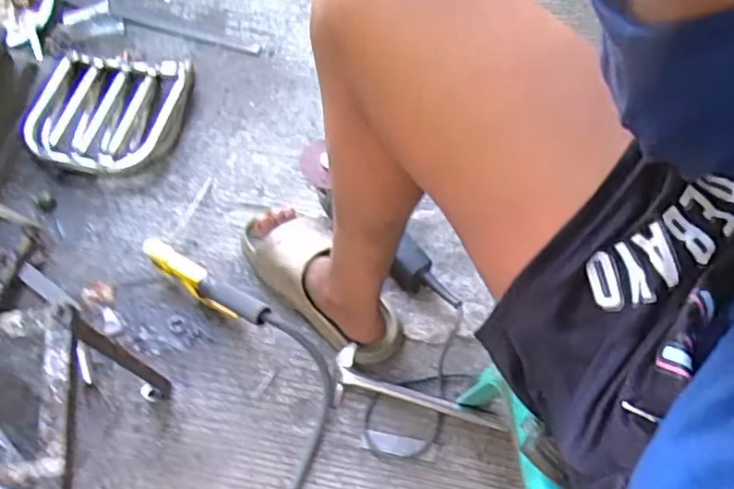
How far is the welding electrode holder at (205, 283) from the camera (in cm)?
84.6
